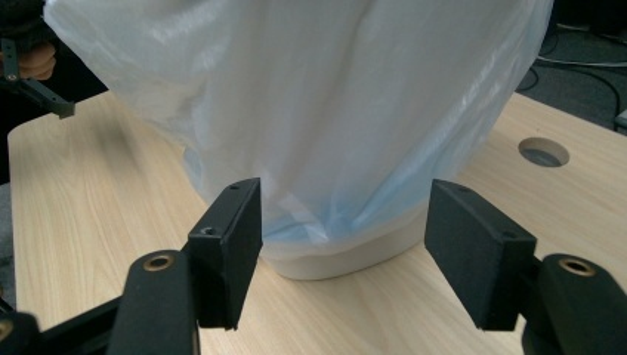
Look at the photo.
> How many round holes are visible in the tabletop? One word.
One
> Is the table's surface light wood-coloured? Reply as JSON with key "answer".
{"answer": "yes"}
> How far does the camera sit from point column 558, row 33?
I'd estimate 191.5 cm.
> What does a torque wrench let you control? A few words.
How tightly a bolt is turned
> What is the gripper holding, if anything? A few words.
Nothing
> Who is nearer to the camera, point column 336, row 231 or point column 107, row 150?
Closer: point column 336, row 231
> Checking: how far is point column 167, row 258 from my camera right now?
6.7 cm, roughly.
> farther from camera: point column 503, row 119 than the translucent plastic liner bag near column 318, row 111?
Yes
